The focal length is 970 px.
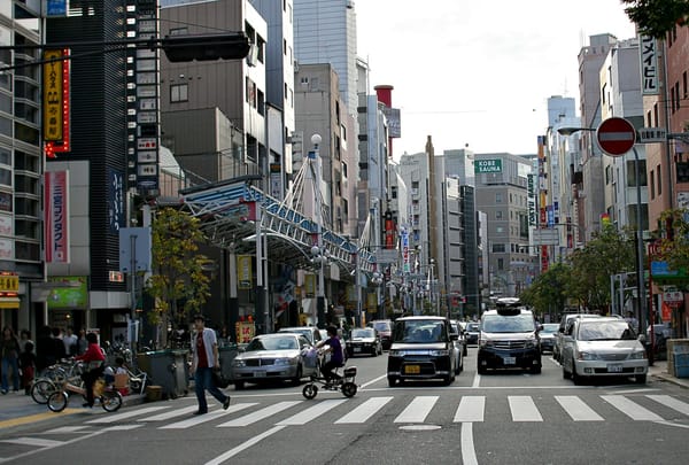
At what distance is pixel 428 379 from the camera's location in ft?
81.9

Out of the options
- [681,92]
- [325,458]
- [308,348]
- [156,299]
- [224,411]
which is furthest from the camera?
[681,92]

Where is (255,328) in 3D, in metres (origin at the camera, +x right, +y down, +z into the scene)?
(-4.13, 4.48, 44.84)

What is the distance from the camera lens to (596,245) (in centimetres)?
5253

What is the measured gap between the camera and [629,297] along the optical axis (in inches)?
2138

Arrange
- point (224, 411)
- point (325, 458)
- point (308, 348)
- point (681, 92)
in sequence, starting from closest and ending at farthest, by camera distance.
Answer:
point (325, 458), point (224, 411), point (308, 348), point (681, 92)

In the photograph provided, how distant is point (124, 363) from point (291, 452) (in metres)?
12.0

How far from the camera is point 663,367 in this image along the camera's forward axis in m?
31.7

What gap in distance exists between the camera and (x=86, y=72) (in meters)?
37.7

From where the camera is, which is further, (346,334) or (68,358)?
(346,334)

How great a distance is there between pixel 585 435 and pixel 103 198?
88.8 feet

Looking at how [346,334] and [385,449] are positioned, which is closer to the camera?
[385,449]

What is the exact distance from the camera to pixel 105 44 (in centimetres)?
1564

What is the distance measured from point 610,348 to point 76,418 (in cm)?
1302

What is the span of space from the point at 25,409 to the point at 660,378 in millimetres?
16348

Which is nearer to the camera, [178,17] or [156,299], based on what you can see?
[156,299]

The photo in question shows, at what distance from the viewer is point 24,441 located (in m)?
15.5

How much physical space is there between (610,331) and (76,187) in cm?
2094

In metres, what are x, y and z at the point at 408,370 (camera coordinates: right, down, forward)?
(1.64, 3.54, 24.80)

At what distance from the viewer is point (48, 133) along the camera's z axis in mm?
31297

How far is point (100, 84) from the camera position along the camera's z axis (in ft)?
124

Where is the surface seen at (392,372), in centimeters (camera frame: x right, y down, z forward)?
(123, 363, 2502)

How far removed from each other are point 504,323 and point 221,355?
8868mm
